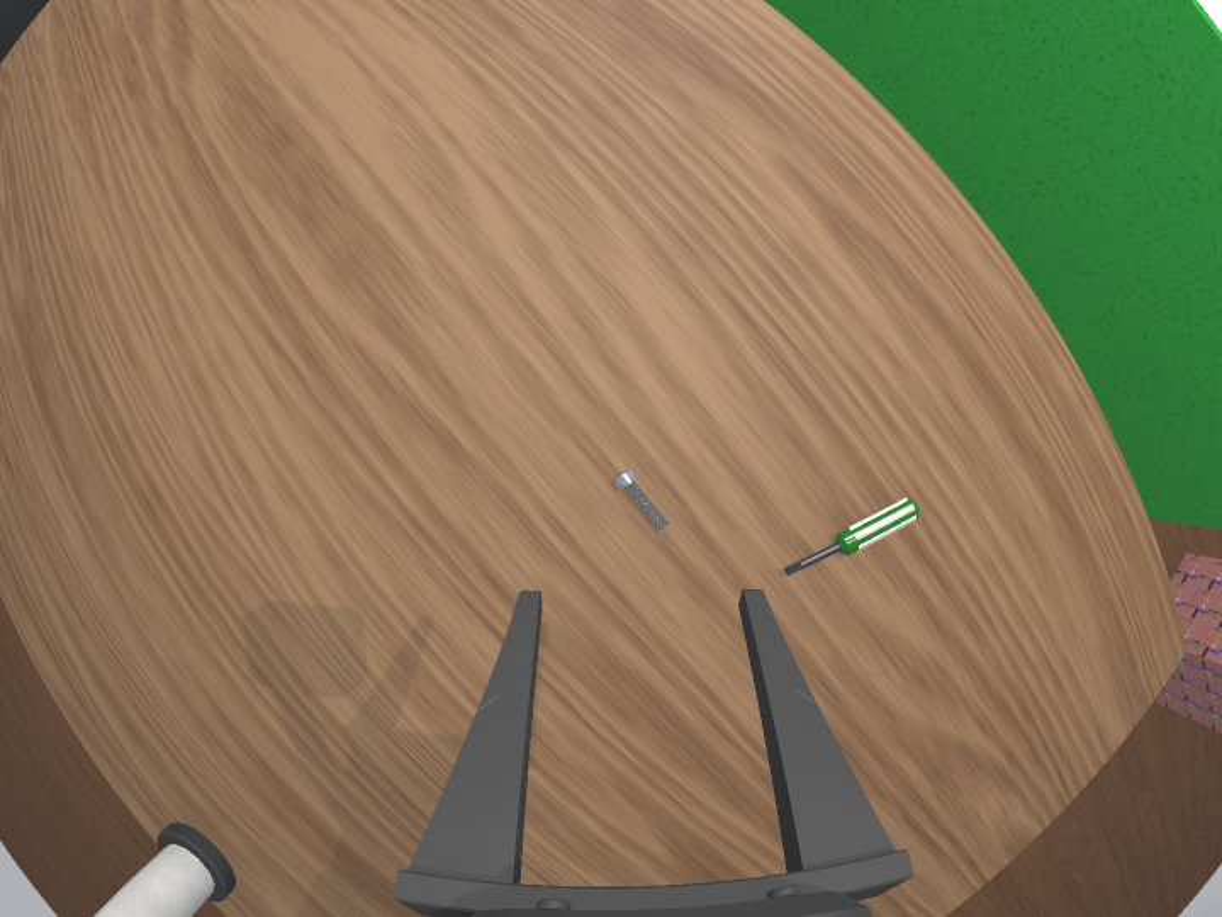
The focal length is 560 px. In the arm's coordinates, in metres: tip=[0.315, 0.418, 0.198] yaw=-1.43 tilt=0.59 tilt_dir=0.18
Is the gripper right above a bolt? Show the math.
Bolt: pixel (640, 500)
Spot straight below the gripper: (627, 511)
Gap right in the image ~ 0.008 m
Gap up in the image ~ 0.008 m
Image right, in the arm's axes = (cos(yaw), sin(yaw)) = (cos(-1.43), sin(-1.43)) = (0.140, -0.990)
Image up, in the arm's axes = (-sin(yaw), cos(yaw)) = (0.990, 0.140)
Move = gap right * image right + gap up * image up = 0.008 * (0.140, -0.990) + 0.008 * (0.990, 0.140) = (0.009, -0.007) m
New position = tip + move = (0.315, 0.418) + (0.009, -0.007) = (0.324, 0.411) m
Length of the move = sqrt(0.009**2 + (-0.007)**2) = 0.011 m
Lined up (within 0.02 m)? 0.011 < 0.02, so yes
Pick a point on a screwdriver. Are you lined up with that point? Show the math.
Screwdriver: pixel (864, 532)
Spot straight below the gripper: (627, 511)
Gap right in the image ~ 0.145 m
Gap up in the image ~ -0.012 m
Image right, in the arm's axes = (cos(yaw), sin(yaw)) = (cos(-1.43), sin(-1.43)) = (0.140, -0.990)
Image up, in the arm's axes = (-sin(yaw), cos(yaw)) = (0.990, 0.140)
Move = gap right * image right + gap up * image up = 0.145 * (0.140, -0.990) + (-0.012) * (0.990, 0.140) = (0.008, -0.145) m
New position = tip + move = (0.315, 0.418) + (0.008, -0.145) = (0.323, 0.273) m
Length of the move = sqrt(0.008**2 + (-0.145)**2) = 0.145 m
Lined up (within 0.02 m)? 0.145 >= 0.02, so no
